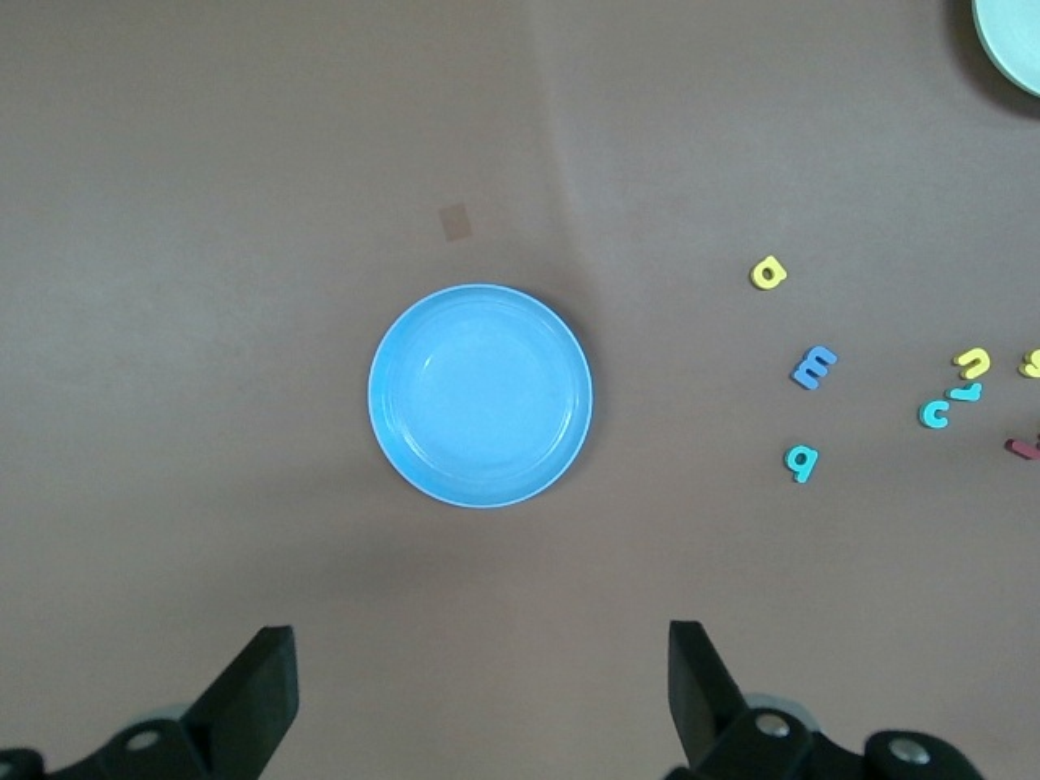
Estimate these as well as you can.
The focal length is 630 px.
The depth at the blue plate at (478,381) is 57cm.
The estimated width of the blue plate at (478,381) is 20cm.
